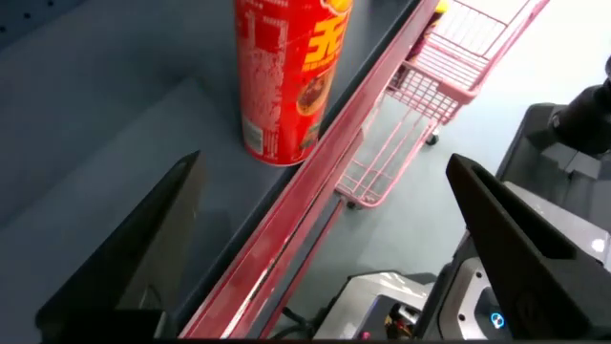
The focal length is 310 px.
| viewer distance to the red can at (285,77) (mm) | 187 |
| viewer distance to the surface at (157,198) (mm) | 95 |
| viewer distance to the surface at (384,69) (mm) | 351 |
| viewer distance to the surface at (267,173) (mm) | 253 |
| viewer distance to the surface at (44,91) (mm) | 266 |
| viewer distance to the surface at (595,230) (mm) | 402 |
